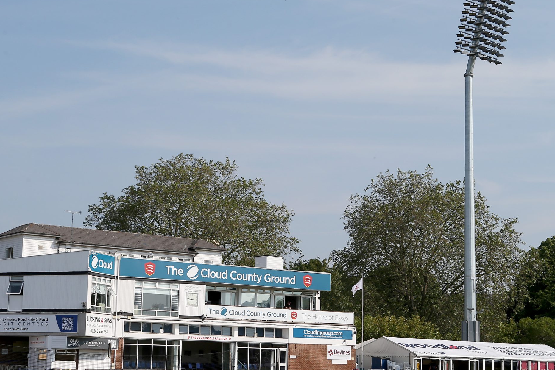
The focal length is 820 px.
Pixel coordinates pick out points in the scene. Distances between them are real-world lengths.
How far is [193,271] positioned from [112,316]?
6.60 metres

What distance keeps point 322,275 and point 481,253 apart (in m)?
24.8

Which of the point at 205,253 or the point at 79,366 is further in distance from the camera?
the point at 205,253

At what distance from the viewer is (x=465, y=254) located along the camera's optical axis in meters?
65.9

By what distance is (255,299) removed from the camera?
57733mm

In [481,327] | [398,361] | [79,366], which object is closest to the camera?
[79,366]

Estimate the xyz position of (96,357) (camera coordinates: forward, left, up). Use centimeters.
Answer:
(4893, 1084, -1034)

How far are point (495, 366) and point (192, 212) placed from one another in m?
31.3

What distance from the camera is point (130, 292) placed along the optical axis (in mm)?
51343

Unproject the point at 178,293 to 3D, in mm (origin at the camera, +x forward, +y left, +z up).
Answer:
(53529, 6462, -7075)

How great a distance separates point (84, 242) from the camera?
5839cm

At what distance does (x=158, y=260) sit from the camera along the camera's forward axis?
53329mm

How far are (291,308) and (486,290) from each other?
2655 cm

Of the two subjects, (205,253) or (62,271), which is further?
(205,253)

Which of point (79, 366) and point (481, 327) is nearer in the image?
point (79, 366)

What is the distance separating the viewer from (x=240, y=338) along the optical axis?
55.8m

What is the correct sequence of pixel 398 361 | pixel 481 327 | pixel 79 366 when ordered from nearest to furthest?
pixel 79 366, pixel 398 361, pixel 481 327

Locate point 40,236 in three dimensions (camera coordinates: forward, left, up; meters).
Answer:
(57.60, 16.74, -3.66)

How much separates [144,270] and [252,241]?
90.7 ft

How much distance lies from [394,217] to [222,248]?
21.8 metres

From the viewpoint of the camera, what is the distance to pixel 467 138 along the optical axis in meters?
66.6

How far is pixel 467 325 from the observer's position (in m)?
65.1

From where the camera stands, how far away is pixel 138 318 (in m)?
51.3
